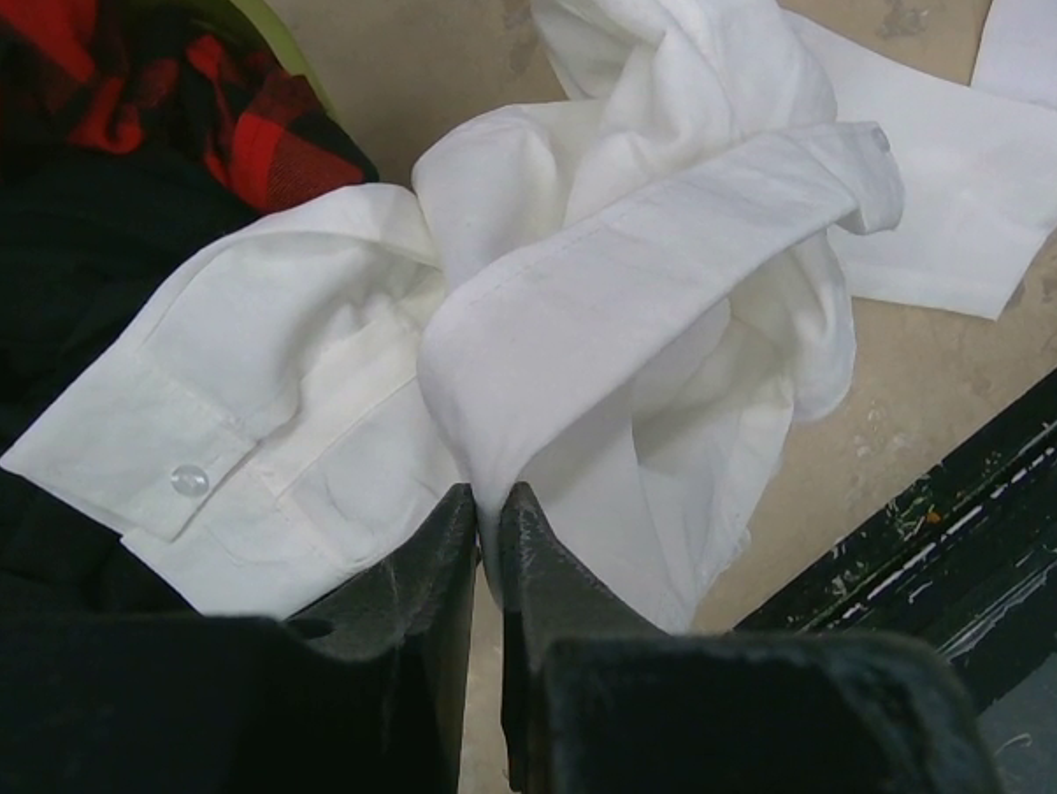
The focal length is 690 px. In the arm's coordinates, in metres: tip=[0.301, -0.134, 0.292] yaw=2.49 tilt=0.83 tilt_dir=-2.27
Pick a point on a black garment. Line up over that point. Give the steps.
Black garment: pixel (65, 248)
Going straight down, the gripper lands at: (487, 422)
Offset right in the image ≈ -0.143 m
Offset up in the image ≈ 0.070 m
Image right, in the arm's axes = (cos(yaw), sin(yaw)) = (cos(2.49), sin(2.49)) = (-0.795, 0.606)
Image up, in the arm's axes = (-sin(yaw), cos(yaw)) = (-0.606, -0.795)
Move = offset right * image right + offset up * image up = -0.143 * (-0.795, 0.606) + 0.070 * (-0.606, -0.795) = (0.071, -0.142) m
New position = tip + move = (0.301, -0.134) + (0.071, -0.142) = (0.372, -0.276) m
Length of the move = sqrt(0.071^2 + (-0.142)^2) = 0.159 m
Lined up already (within 0.02 m)? 0.159 >= 0.02, so no
